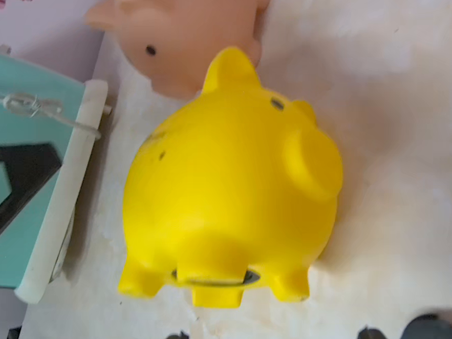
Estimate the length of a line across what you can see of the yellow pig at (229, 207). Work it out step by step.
True size ≈ 11.7 cm
Endpoints: (214, 306), (251, 64)
Size in the image = sqrt((251 - 214)^2 + (306 - 64)^2) = 245 px
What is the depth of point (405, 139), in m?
0.185
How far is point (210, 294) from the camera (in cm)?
15.4
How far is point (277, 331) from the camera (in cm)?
21.5
